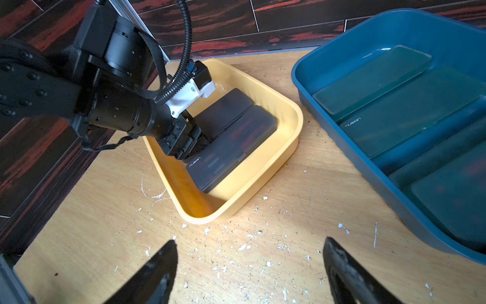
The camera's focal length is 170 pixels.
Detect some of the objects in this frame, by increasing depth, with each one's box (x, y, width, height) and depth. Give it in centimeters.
1. yellow plastic bin: [144, 59, 159, 165]; 29.8 cm
2. blue plastic bin: [292, 9, 194, 256]; 35.7 cm

